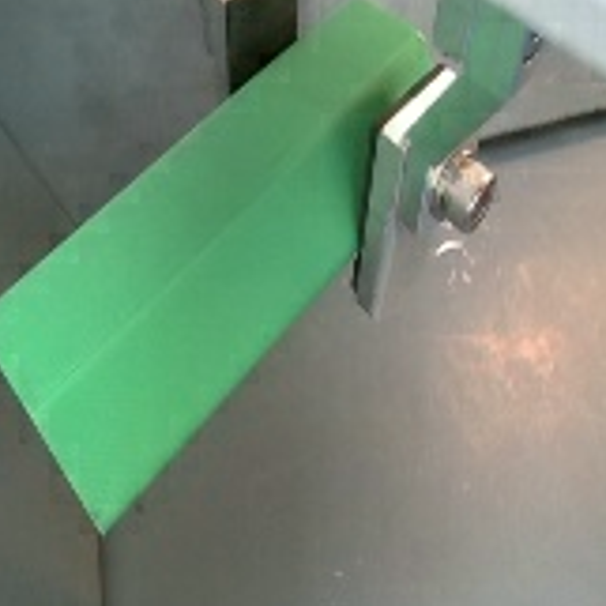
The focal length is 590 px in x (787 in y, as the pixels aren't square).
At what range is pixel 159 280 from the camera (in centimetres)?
11.0

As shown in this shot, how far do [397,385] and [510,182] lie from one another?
0.117 metres

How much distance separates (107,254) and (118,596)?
13.5cm

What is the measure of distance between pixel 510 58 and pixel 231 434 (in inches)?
6.68

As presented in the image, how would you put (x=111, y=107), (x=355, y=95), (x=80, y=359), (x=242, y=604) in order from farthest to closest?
(x=111, y=107), (x=242, y=604), (x=355, y=95), (x=80, y=359)

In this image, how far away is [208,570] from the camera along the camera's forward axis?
0.714ft

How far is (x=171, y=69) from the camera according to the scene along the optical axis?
11.00 inches

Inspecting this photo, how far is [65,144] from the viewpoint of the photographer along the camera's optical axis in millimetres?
274

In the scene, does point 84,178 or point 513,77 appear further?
point 84,178

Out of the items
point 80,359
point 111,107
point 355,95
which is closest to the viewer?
point 80,359

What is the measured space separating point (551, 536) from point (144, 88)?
22.9 centimetres

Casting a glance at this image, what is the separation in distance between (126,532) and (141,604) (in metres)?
0.022

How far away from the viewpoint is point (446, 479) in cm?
23.8

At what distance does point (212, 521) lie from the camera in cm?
22.6

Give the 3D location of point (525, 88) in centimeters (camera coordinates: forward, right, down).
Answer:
(32.0, 11.8, -8.5)

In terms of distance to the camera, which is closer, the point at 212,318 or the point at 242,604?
the point at 212,318

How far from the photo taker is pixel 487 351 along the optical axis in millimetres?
267

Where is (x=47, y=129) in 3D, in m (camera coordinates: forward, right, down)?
(0.271, -0.119, -0.061)

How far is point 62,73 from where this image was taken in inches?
10.60

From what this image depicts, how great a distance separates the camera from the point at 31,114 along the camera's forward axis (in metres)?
0.269

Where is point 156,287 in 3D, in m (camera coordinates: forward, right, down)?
(0.110, -0.028, -0.002)

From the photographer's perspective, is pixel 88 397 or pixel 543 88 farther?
pixel 543 88
